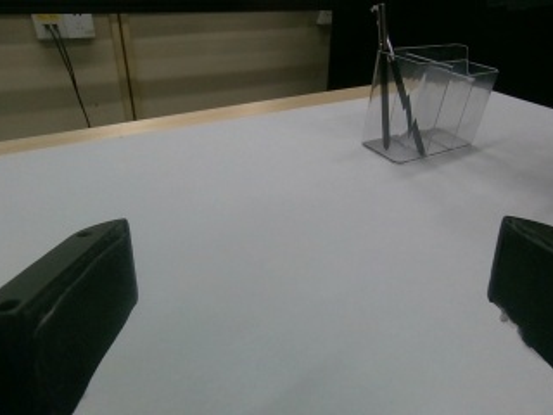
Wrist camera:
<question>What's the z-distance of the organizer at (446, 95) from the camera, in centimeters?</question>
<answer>36 cm</answer>
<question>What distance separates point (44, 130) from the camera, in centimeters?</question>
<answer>132 cm</answer>
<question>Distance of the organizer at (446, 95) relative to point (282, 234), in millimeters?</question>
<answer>224 mm</answer>
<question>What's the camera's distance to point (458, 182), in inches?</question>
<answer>14 in</answer>
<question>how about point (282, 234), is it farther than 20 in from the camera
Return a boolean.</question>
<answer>False</answer>
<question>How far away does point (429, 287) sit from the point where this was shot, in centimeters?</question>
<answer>24 cm</answer>
